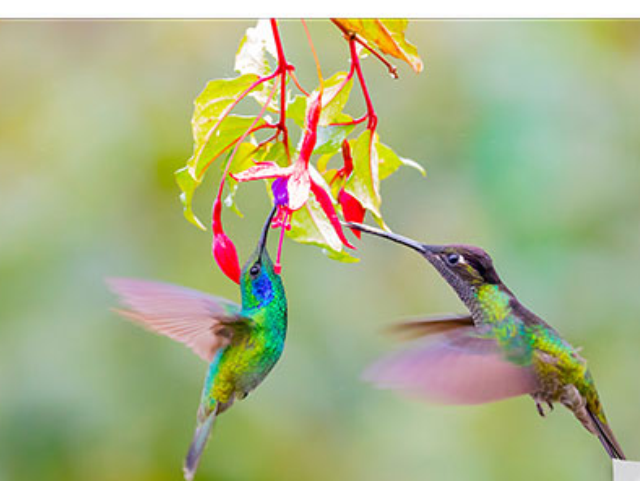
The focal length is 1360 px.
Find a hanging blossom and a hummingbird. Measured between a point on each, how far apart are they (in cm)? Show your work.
Hanging blossom: pixel (298, 181), depth ≈ 43.0 cm
Hummingbird: pixel (489, 346), depth ≈ 51.1 cm
Gap in the image plane ≈ 9.2 cm
Depth gap = 51.1 − 43.0 = 8.1 cm
Straight-line distance = √(gap in the image plane² + depth gap²) = √(9.2² + 8.1²) = 12.3 cm
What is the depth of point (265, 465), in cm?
64.0
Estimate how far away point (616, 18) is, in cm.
59.8
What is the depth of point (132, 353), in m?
0.633
